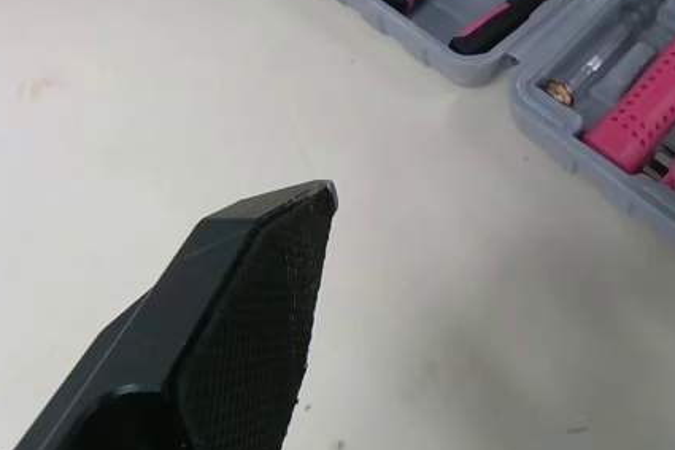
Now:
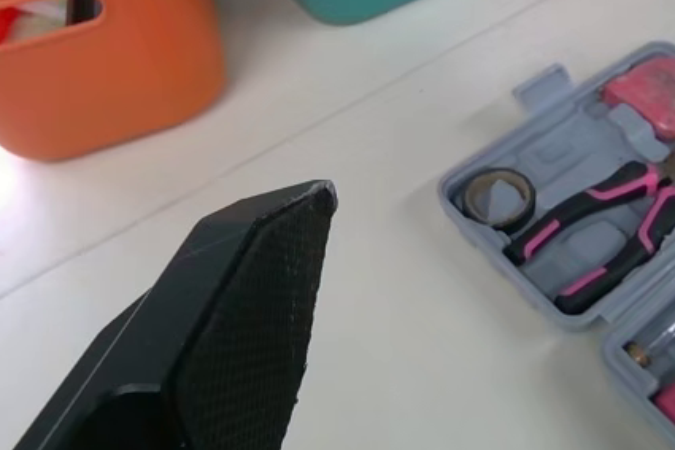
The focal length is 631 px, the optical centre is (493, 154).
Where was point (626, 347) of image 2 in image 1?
[543, 85]
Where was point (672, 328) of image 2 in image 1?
[592, 62]
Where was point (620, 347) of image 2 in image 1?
[534, 85]
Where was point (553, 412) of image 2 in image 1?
[459, 171]
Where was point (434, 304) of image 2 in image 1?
[294, 67]
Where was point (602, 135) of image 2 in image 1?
out of view
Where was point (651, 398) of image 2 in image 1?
[578, 135]
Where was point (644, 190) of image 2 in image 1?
out of view
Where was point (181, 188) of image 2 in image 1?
out of view
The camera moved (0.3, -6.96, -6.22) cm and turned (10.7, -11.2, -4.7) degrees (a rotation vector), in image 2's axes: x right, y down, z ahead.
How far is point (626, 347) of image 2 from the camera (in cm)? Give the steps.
In image 1: (543, 85)
Lens distortion: small
Without the rotation = (543, 85) rotated by (-10.7, 11.2, 4.7) degrees = (672, 213)
Disparity in y = 213 - 347 = -134 px
Pixels from centre = 213 - 154 = 59 px
Depth = (focal length * move down - pixels from centre * move ahead) / disparity = (631 * (-6.96) - 59 * (-6.22)) / (-134) = (-4391.76 - (-366.98)) / (-134) = -4024.78 / (-134) = 30.0 cm
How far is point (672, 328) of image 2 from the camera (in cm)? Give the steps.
In image 1: (592, 62)
Lens distortion: small
Without the rotation = (592, 62) rotated by (-10.7, 11.2, 4.7) degrees = (726, 193)
Disparity in y = 193 - 328 = -135 px
Pixels from centre = 193 - 154 = 39 px
Depth = (focal length * move down - pixels from centre * move ahead) / disparity = (631 * (-6.96) - 39 * (-6.22)) / (-135) = (-4391.76 - (-242.58)) / (-135) = -4149.18 / (-135) = 30.7 cm
